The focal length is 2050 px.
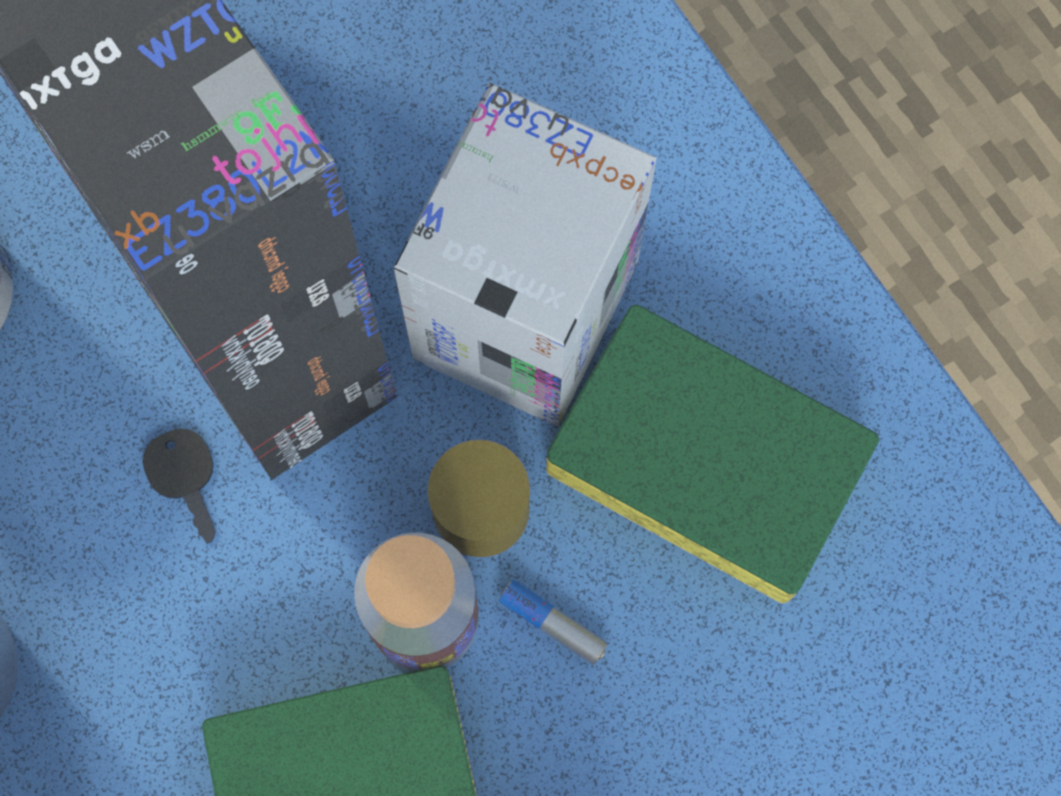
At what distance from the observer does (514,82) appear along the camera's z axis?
33.25 inches

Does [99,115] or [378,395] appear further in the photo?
[378,395]

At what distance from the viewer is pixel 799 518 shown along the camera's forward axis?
2.529 feet

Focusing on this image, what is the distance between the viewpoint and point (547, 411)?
0.793 m

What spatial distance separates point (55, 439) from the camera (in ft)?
2.656

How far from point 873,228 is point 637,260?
930 mm

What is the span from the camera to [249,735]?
0.753 meters

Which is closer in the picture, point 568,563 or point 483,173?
point 483,173

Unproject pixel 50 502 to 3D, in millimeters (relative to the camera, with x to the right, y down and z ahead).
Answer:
(-188, 41, 804)

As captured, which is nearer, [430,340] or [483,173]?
[483,173]

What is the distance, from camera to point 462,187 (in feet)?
2.295

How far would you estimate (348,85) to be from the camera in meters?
0.844

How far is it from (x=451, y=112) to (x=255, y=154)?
30.4 cm

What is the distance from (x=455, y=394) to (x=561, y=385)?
8.3 cm

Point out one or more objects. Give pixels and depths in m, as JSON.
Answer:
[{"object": "battery", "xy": [553, 622], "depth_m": 0.783}, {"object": "key", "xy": [182, 473], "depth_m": 0.803}]

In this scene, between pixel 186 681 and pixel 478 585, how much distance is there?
0.118 metres

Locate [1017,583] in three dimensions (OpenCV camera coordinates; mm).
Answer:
(189, 72, 798)

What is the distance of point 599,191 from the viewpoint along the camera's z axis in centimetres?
69.9
